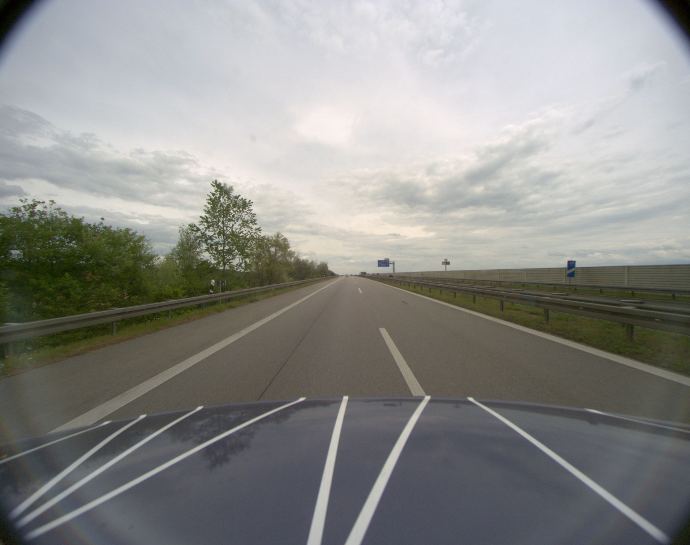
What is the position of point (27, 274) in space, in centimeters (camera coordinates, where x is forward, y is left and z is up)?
(706, 930, 2)

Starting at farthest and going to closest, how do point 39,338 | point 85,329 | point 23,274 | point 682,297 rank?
point 682,297 → point 23,274 → point 85,329 → point 39,338

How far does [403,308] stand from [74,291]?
437 inches

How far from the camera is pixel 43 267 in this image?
6.72 m

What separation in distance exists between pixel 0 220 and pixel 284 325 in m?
9.23

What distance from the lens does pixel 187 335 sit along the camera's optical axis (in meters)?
6.90

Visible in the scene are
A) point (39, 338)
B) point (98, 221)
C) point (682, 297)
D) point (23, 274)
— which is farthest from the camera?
point (682, 297)

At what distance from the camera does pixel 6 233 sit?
7145mm

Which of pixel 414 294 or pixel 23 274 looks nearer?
pixel 23 274

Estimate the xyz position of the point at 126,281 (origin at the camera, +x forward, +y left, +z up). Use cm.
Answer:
(963, 875, -24)

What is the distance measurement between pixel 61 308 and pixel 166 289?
5544 millimetres

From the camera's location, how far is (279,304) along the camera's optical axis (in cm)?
1331

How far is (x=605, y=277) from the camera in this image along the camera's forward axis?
19.1 metres

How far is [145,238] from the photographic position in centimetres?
1363

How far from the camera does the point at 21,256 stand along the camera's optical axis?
766 centimetres

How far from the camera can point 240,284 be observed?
2137cm

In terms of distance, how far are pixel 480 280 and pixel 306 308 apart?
34240mm

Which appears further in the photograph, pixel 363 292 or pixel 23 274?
pixel 363 292

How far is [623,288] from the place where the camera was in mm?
16359

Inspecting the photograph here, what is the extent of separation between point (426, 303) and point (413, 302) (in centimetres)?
68

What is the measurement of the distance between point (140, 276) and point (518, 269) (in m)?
34.9

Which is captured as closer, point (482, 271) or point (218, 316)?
point (218, 316)

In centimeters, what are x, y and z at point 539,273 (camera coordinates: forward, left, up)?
(2575, -2059, 18)
